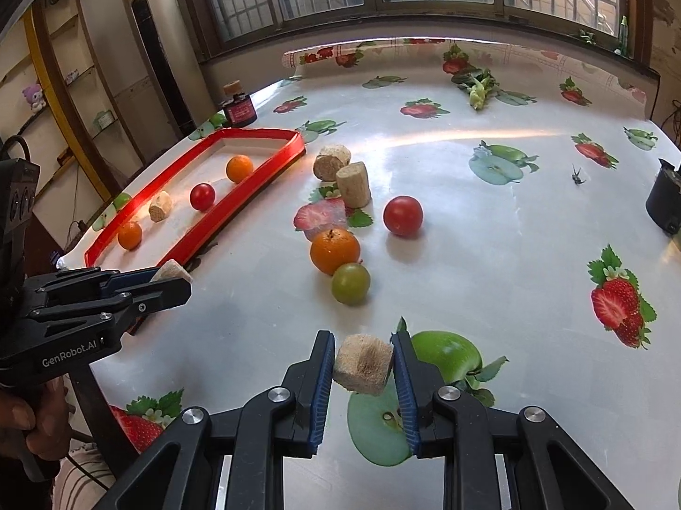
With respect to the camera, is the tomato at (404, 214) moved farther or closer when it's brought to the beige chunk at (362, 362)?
Closer
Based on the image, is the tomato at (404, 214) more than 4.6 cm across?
No
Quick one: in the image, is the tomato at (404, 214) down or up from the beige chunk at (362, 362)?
Up
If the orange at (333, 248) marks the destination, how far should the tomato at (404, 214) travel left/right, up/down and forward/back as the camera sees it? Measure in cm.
Left by 5.1 cm, then down by 2.7 cm, then back by 1.7 cm
